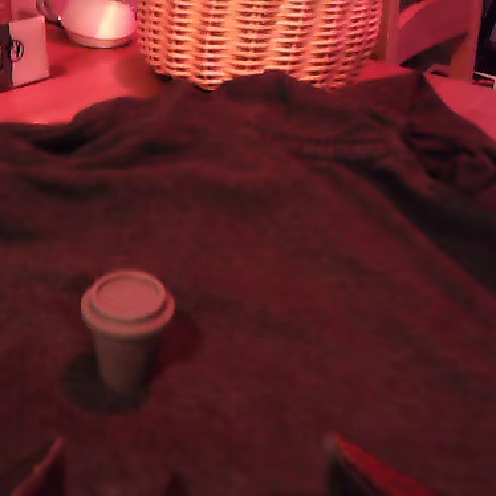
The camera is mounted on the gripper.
Input: For the cup at (126,310), is its width over 0.06 m? Answer yes or no.
Output: no
Input: As seen in the photo, which lies farther from the camera: the cloth at (368,295) or the wicker basket at (208,43)? Use a full sentence.
Output: Measured from the camera, the farther of the cloth at (368,295) and the wicker basket at (208,43) is the wicker basket.
Input: Whats the length of the cup at (126,310)
Use a full sentence.
Output: The longest visible dimension of the cup at (126,310) is 0.044 m.
Input: Along the viewing direction, how far away is the cup at (126,310)? Use a full sentence.
Output: The picture puts the cup at (126,310) at a depth of 0.222 m.
